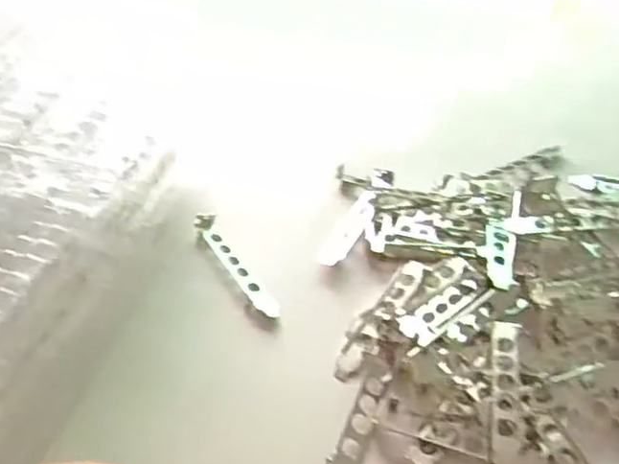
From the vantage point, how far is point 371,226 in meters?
0.570

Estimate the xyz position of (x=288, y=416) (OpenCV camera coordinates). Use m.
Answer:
(-0.014, 0.128, 0.456)

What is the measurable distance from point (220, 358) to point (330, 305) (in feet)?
0.306

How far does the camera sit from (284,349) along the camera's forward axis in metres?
0.496

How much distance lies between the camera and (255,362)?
1.603 feet

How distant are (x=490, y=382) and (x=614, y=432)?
8.8 centimetres

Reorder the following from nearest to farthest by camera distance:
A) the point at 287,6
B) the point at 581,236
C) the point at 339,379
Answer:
the point at 339,379
the point at 581,236
the point at 287,6

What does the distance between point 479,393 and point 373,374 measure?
0.076 meters

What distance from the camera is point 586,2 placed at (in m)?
0.894

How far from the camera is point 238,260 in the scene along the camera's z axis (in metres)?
0.552

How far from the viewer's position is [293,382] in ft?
1.562

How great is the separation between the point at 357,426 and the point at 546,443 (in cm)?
12.5

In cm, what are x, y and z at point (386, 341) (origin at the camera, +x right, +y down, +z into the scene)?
(5.7, 8.1, 48.1)

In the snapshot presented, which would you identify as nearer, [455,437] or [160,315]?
[455,437]

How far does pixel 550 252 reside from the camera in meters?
0.525

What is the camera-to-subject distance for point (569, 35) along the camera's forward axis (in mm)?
901

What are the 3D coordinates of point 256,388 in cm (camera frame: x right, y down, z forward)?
(-3.8, 11.3, 47.4)

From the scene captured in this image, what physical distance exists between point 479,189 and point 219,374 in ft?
0.931

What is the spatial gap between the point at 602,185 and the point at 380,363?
291 mm

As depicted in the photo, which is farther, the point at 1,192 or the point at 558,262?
the point at 558,262

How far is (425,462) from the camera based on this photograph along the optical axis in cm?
41.3

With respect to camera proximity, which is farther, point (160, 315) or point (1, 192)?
point (160, 315)

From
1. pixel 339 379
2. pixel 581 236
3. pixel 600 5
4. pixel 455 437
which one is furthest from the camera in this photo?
pixel 600 5
